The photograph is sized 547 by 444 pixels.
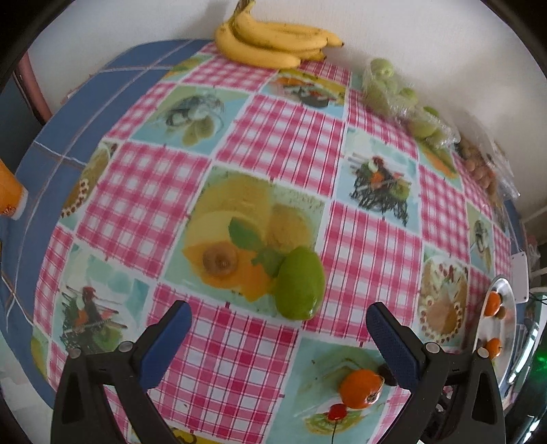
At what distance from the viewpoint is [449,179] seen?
24.7 centimetres

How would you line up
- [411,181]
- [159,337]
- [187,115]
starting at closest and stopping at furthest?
[159,337], [187,115], [411,181]

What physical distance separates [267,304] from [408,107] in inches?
12.27

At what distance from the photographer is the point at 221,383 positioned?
13.5 cm

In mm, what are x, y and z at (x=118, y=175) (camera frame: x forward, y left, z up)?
(169, 169, 69)

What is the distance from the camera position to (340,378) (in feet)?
0.491

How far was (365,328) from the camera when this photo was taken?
6.53 inches

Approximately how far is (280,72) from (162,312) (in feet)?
1.168

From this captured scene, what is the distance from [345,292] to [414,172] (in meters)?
0.197

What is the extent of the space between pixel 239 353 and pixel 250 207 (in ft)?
0.403

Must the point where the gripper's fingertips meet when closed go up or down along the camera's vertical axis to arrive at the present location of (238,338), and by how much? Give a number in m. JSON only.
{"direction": "down", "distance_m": 0.042}

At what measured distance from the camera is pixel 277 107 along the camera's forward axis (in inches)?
8.75

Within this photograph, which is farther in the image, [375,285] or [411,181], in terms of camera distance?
[411,181]

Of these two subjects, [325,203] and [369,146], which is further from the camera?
[369,146]

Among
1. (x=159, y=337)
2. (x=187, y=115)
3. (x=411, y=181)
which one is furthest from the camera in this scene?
(x=411, y=181)

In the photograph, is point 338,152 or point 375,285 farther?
point 338,152

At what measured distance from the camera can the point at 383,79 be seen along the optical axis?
8.83 inches

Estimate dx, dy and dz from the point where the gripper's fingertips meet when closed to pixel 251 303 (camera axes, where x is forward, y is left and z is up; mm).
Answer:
(28, 20, -15)

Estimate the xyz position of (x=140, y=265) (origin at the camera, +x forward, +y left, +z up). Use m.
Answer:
(0.151, 0.116, -0.022)

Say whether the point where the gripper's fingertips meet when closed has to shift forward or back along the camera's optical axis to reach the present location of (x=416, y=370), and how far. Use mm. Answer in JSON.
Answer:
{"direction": "back", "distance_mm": 77}

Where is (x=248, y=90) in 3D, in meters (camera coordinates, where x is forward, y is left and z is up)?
(0.225, 0.038, 0.199)

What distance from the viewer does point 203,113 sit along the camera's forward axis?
0.205 meters

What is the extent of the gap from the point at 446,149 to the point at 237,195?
1.339 feet

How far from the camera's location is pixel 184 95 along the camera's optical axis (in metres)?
0.211

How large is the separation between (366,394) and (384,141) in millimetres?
291

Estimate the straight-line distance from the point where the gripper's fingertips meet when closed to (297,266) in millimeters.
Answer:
25

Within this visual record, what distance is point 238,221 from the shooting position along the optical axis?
0.577 feet
